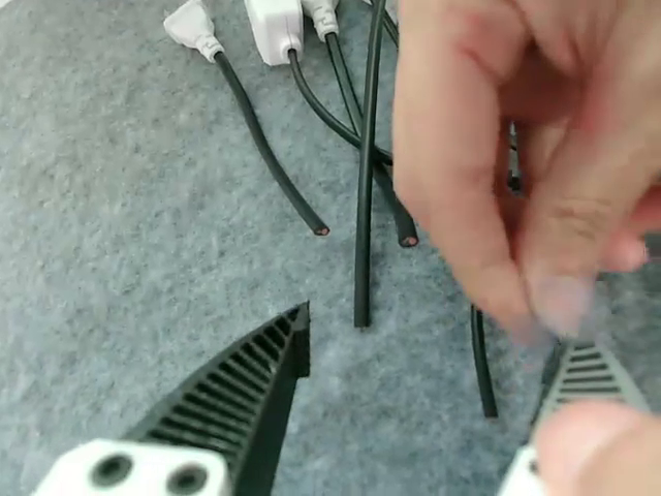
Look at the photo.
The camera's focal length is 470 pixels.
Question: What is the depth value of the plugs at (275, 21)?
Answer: Depth: 18.8 cm.

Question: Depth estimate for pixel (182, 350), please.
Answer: That's 15.8 cm.

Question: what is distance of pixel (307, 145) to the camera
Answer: 16.7 cm or so.

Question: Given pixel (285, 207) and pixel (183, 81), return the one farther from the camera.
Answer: Pixel (183, 81), I'd say.

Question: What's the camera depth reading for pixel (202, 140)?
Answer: 18.3 cm or so.

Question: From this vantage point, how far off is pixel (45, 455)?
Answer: 16.3 cm.

